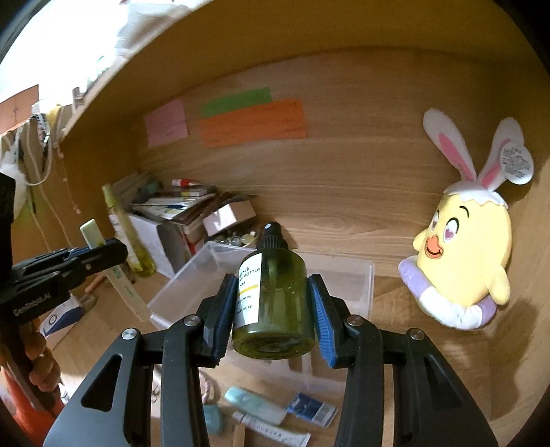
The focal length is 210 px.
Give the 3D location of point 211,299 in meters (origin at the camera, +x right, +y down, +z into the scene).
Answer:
(-0.029, 0.035, 0.096)

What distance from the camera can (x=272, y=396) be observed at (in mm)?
185

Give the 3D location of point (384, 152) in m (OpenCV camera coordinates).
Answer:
(0.166, -0.111, 0.267)

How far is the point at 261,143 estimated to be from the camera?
340 mm

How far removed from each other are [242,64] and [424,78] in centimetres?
26.8

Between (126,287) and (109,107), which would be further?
(109,107)

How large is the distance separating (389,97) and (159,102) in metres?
0.447

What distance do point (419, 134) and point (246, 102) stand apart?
0.910ft

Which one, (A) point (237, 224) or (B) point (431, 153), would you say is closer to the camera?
(B) point (431, 153)

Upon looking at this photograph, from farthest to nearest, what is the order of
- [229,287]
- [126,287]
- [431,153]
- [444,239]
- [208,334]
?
1. [431,153]
2. [444,239]
3. [126,287]
4. [229,287]
5. [208,334]

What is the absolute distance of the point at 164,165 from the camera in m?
0.454

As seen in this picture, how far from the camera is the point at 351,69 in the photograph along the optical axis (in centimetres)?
22.1

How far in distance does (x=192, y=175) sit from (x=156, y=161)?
128mm

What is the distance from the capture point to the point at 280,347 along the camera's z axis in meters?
0.091

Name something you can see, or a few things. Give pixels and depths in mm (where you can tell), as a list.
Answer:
- green spray bottle (275, 295): 93 mm
- bin (361, 285): 266 mm
- matching wooden desktop (458, 355)

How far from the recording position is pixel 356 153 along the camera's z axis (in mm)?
287

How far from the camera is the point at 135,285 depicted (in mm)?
386

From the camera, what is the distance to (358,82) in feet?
0.747
